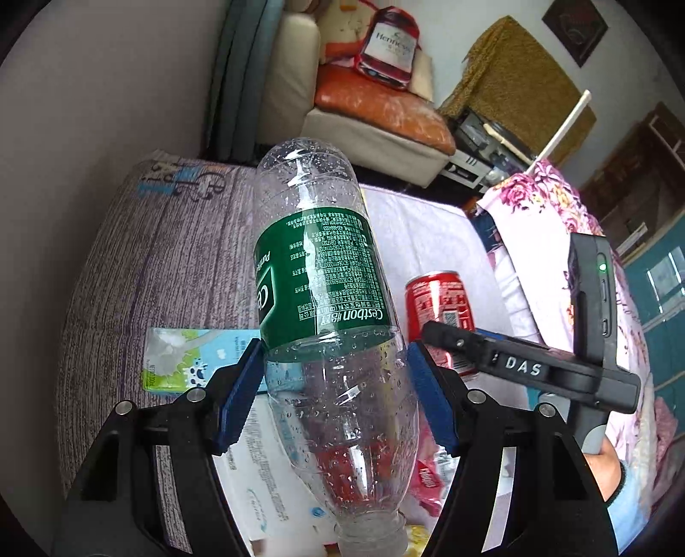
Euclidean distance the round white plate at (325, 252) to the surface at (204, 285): no round white plate in this image
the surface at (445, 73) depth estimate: 111.9 cm
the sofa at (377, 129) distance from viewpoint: 86.8 cm
